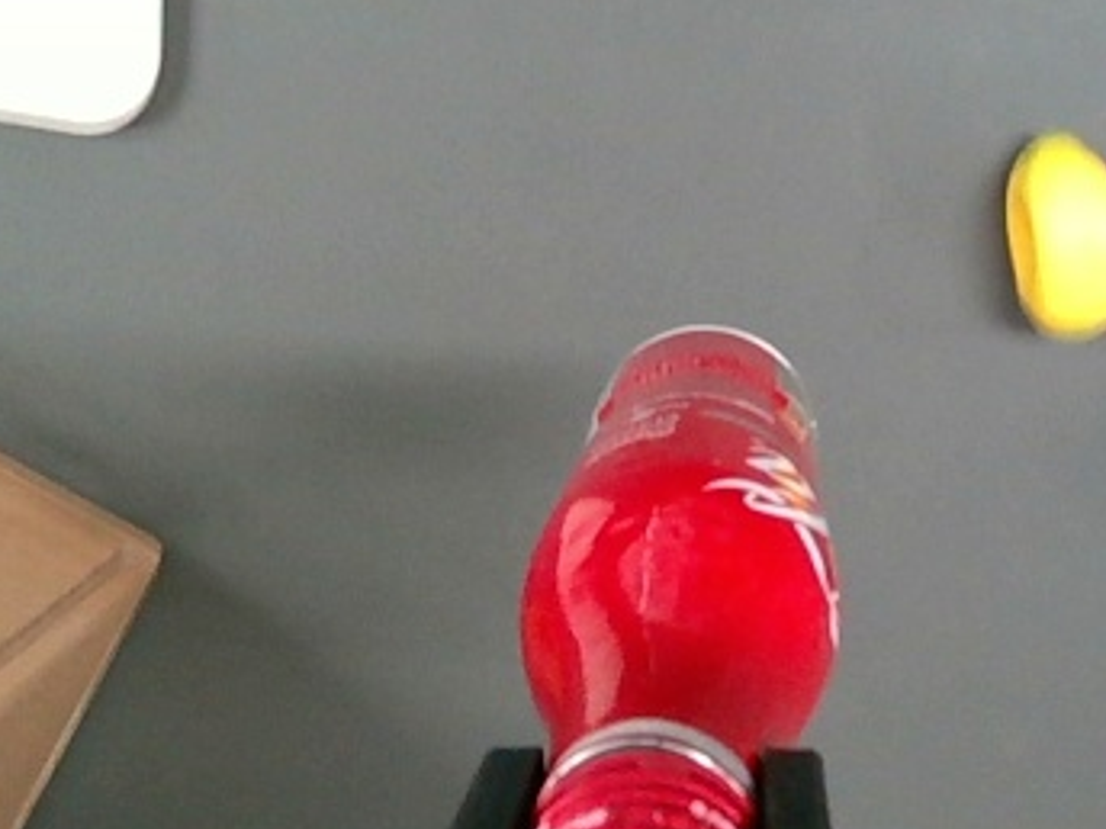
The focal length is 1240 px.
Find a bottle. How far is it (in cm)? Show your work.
Pixel: (679, 605)
Edge pixels: (527, 680), (819, 685)
Span in the image = √((819 − 527)² + (685 − 680)²) = 292 px
Real span ≈ 4.1 cm
Distance from the camera = focal length × real span / span in the image = 1240 × 4.1 / 292 = 17.4 cm
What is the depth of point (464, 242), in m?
0.561
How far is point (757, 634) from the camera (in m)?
0.165
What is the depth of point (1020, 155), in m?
0.547
